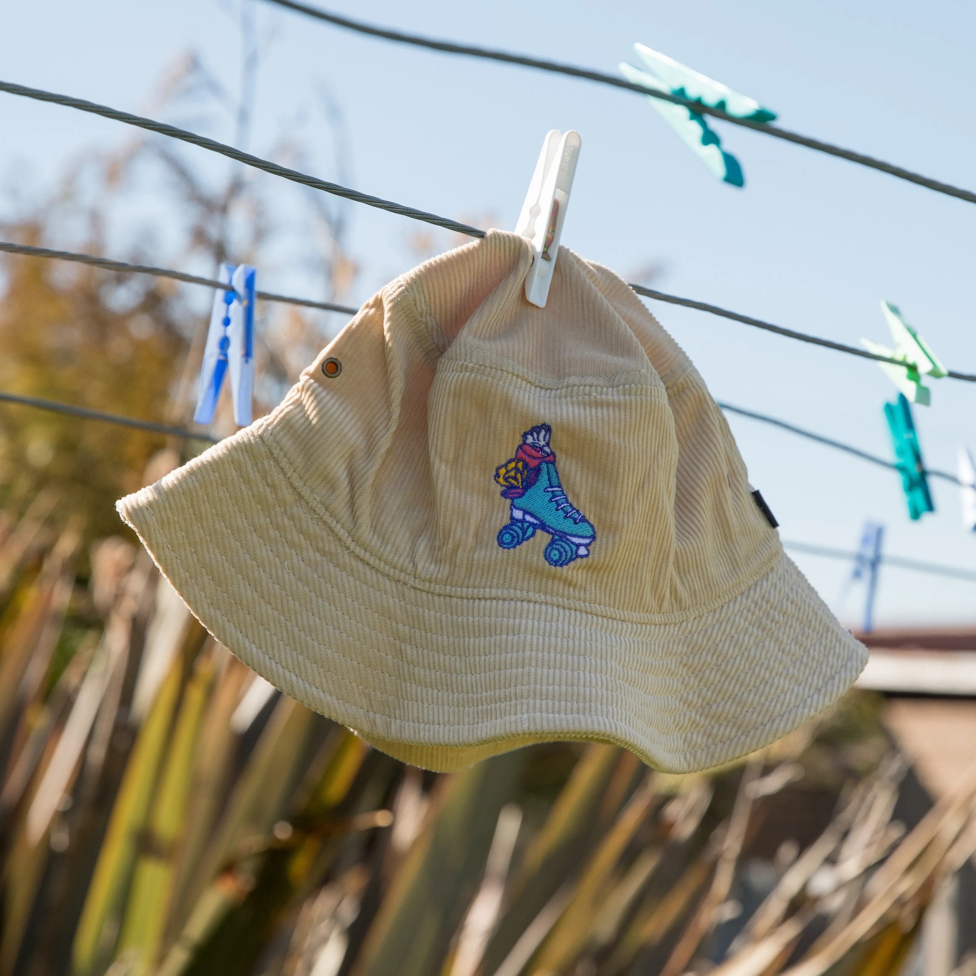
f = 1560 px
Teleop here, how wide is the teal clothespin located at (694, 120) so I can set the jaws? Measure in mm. 28mm
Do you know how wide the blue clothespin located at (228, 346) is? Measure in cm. 2.1cm
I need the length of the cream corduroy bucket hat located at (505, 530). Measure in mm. 303mm
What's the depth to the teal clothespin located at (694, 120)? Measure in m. 0.668m
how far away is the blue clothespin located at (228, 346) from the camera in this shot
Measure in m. 0.719m
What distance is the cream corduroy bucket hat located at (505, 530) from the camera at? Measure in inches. 24.7in
